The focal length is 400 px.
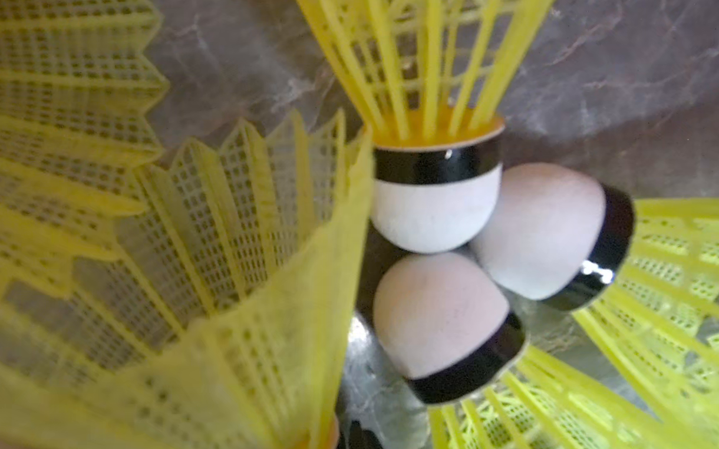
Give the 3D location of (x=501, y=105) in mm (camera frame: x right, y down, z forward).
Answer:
(33, -27, 103)

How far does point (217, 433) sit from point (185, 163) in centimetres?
5.1

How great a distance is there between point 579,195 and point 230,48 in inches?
2.98

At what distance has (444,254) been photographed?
85 millimetres

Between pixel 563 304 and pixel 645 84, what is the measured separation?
0.062m

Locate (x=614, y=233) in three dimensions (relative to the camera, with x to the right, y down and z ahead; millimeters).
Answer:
(46, 2, 84)

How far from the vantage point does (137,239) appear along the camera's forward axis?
3.12 inches

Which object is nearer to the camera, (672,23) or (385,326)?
(385,326)

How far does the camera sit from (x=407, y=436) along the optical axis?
0.355ft

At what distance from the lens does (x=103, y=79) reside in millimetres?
74

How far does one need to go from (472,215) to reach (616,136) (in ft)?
0.195

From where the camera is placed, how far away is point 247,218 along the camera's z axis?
0.086 meters

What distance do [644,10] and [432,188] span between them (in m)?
0.080

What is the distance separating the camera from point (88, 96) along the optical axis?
7.4 centimetres

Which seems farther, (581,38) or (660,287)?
(581,38)

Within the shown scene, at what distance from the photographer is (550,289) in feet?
0.285

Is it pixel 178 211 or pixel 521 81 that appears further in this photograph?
pixel 521 81

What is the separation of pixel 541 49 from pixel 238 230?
0.082m

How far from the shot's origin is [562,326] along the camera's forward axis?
0.117 m

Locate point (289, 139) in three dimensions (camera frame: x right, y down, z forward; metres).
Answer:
(-0.016, -0.018, 0.088)

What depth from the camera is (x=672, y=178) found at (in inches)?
4.77
